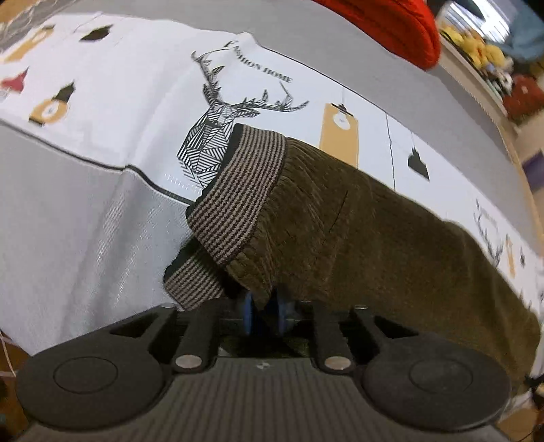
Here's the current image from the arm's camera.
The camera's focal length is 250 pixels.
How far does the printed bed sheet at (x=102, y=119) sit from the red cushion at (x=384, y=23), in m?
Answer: Looks like 0.783m.
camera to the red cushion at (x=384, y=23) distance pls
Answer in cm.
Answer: About 51.3cm.
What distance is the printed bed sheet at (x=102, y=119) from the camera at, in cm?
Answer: Maybe 21.3cm.
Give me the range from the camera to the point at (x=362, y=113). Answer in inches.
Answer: 14.4in.
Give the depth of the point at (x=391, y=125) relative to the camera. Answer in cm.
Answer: Roughly 38.6cm from the viewpoint.
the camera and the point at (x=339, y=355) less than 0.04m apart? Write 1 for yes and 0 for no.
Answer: 0
